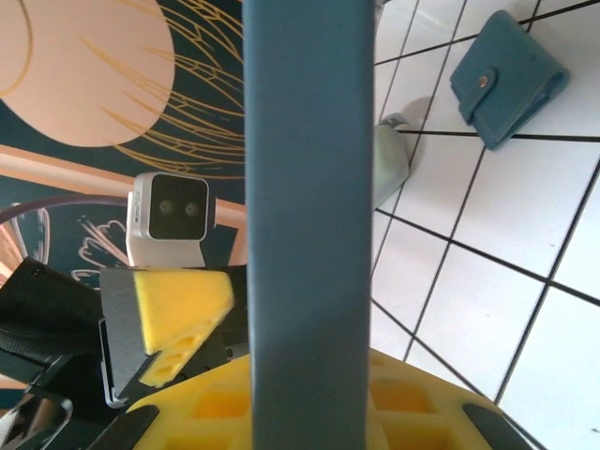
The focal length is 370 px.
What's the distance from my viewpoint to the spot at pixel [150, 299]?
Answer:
approx. 14.9 cm
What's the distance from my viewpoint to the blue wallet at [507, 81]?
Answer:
approx. 29.8 cm
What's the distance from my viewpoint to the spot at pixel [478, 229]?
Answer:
approx. 31.7 cm
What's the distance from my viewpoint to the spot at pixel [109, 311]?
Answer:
approx. 16.5 cm
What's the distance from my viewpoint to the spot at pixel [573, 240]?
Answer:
approx. 24.5 cm
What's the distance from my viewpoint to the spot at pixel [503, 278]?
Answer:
approx. 28.5 cm
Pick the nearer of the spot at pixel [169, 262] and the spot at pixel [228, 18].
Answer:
the spot at pixel [169, 262]
